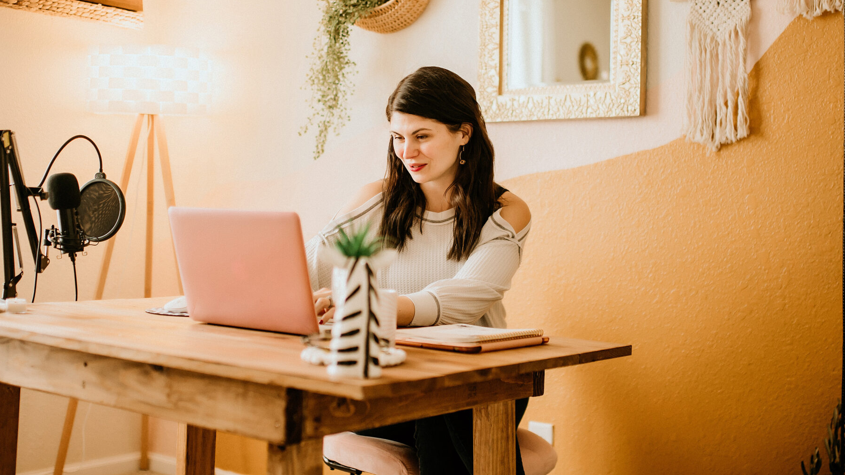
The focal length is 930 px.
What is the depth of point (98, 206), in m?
2.137
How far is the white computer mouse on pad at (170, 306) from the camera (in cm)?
194.4
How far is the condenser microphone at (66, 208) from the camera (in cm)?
204.7
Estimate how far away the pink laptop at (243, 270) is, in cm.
162.2
